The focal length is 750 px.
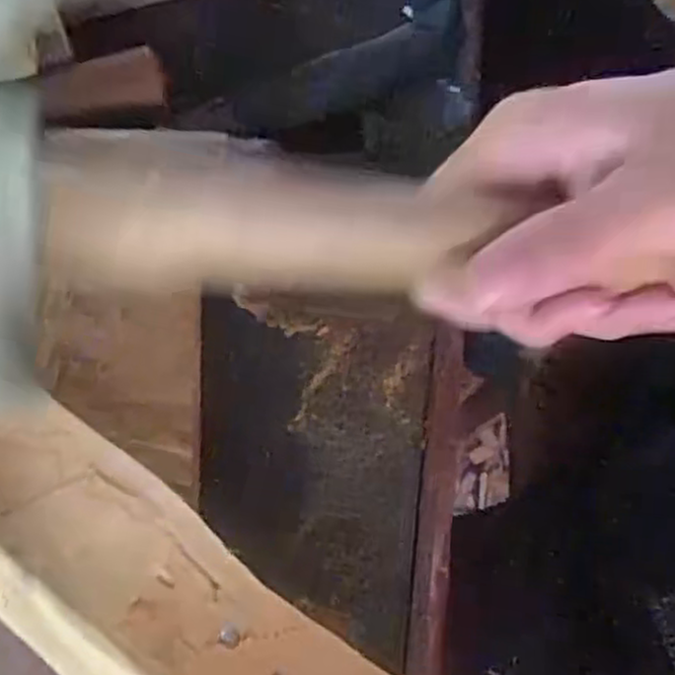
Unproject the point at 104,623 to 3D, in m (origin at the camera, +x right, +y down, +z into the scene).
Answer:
(-0.061, 0.074, 0.193)

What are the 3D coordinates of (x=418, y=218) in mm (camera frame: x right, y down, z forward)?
(22, -35, 215)

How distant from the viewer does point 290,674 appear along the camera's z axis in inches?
7.86

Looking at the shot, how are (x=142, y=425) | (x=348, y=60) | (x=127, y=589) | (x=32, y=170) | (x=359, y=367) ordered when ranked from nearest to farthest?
(x=32, y=170)
(x=127, y=589)
(x=142, y=425)
(x=359, y=367)
(x=348, y=60)

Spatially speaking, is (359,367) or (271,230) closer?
(271,230)

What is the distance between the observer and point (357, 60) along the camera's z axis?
0.34 metres

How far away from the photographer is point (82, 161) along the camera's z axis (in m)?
0.18

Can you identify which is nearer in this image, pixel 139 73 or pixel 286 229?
pixel 286 229

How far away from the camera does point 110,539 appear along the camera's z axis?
0.21 meters

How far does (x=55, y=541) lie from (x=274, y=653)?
0.07 m

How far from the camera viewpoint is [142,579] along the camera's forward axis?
20.4 centimetres

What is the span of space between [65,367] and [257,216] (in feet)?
0.39

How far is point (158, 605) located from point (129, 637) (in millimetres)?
11

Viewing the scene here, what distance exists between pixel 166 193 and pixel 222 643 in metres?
0.12

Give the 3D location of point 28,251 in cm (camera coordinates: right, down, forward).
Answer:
(-7.8, -2.2, 18.2)

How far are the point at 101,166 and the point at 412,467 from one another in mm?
184

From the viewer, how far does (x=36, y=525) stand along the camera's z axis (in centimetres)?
20.6

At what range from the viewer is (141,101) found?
0.32m

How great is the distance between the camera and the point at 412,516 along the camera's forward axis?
12.24 inches

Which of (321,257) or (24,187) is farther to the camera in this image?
(321,257)

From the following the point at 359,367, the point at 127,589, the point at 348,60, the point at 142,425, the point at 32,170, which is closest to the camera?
the point at 32,170

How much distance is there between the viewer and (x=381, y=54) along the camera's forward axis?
0.34m

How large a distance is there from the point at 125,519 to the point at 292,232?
96 millimetres
